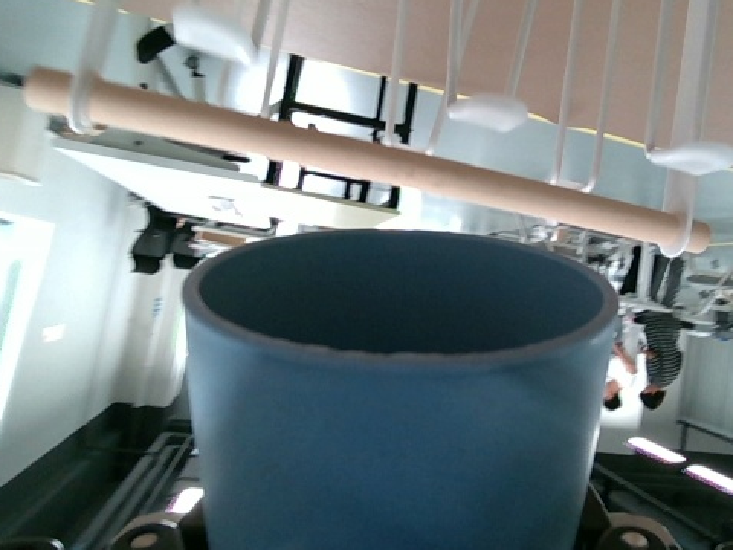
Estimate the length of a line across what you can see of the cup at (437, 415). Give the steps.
True size ~ 6.2 cm
Endpoints: (191, 415), (596, 415)
Apparent size = 596 - 191 = 405 px
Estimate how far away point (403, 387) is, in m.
0.073
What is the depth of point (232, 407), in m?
0.081
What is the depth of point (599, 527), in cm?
11.5
